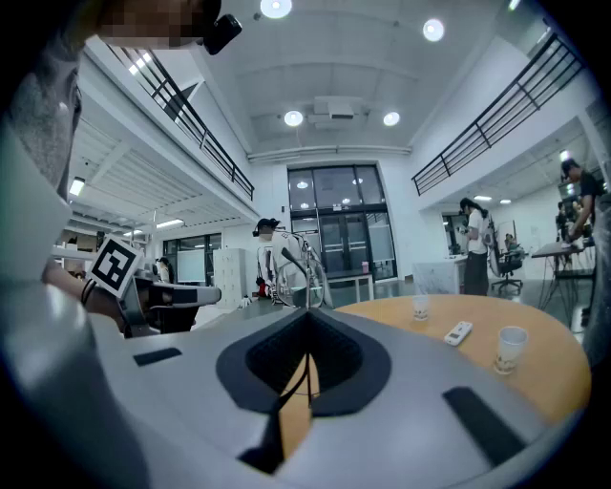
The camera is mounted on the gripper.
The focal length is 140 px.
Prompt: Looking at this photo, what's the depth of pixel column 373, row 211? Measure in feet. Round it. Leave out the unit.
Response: 15

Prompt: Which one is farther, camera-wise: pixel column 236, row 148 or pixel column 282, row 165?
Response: pixel column 282, row 165

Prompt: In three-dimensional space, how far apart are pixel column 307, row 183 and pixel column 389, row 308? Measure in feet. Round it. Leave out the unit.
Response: 16

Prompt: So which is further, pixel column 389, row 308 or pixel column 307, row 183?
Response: pixel column 307, row 183

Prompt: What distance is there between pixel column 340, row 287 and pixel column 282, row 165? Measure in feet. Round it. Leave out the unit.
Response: 15

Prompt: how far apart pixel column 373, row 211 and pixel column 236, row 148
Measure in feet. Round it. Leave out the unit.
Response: 16

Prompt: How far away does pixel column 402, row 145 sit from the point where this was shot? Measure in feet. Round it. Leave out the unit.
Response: 14

